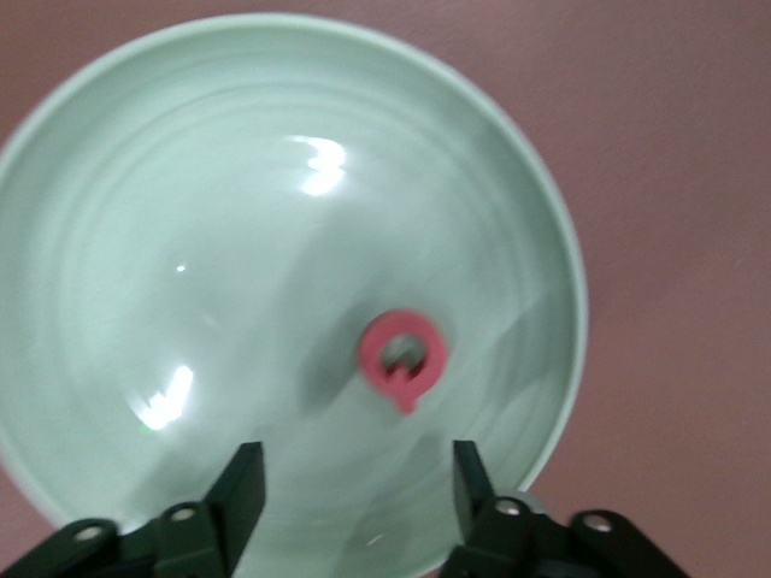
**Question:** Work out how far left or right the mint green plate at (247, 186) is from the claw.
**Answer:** left by 0.038 meters

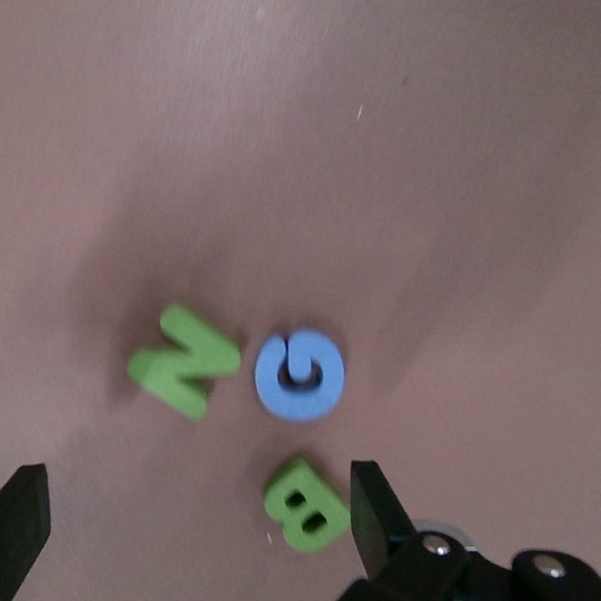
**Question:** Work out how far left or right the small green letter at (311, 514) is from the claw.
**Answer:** right by 0.041 meters

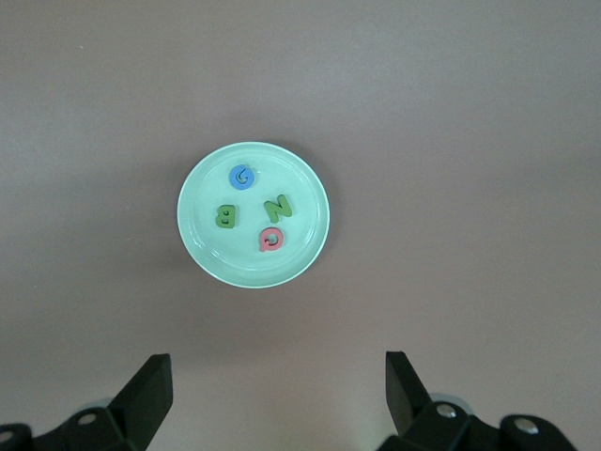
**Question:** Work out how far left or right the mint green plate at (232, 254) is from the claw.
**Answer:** left by 0.084 meters

